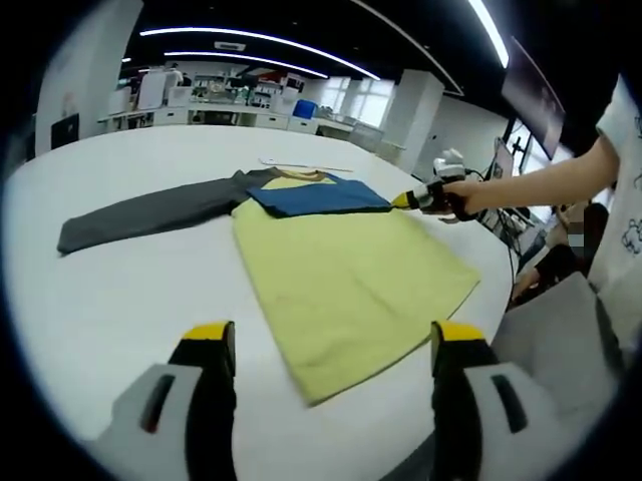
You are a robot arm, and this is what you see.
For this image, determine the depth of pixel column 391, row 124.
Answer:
403.1 centimeters
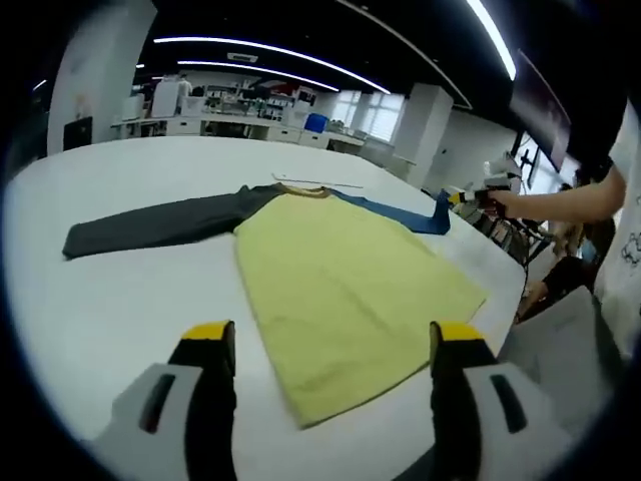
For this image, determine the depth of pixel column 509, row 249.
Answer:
155.7 centimeters
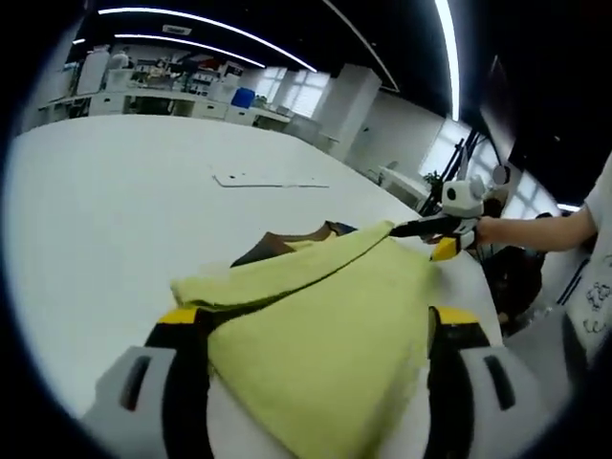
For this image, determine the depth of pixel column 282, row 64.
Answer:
501.6 centimeters
